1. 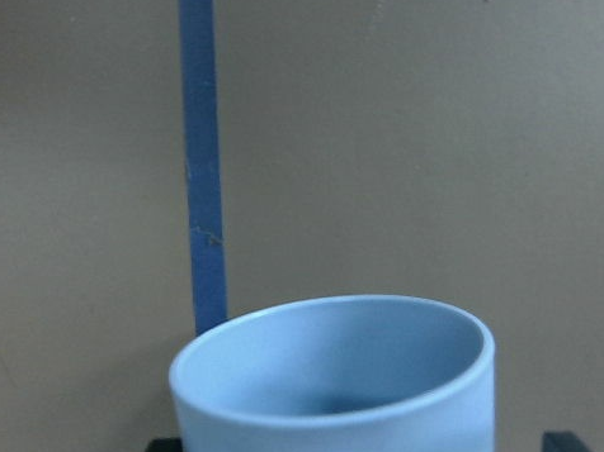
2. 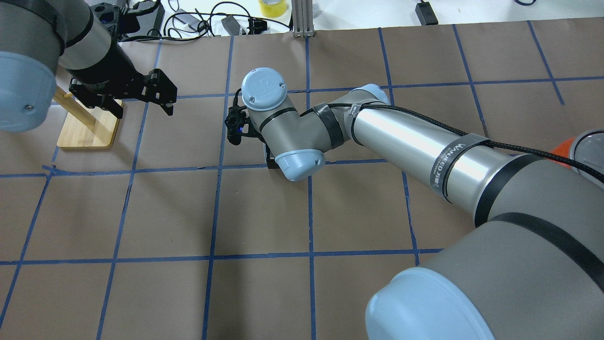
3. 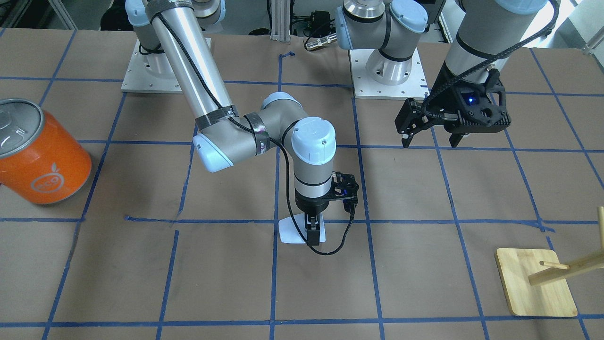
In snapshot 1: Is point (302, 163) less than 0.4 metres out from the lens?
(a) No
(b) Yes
b
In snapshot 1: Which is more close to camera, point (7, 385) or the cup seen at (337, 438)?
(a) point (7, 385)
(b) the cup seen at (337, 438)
b
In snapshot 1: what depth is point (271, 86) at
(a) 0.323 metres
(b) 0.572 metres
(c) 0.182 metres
c
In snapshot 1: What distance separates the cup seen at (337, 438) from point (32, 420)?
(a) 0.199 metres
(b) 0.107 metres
b
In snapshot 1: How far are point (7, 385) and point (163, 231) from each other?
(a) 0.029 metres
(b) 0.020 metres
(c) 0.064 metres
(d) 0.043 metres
c
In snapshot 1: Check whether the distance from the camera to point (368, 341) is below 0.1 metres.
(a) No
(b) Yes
a
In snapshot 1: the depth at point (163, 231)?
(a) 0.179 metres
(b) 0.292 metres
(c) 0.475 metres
a
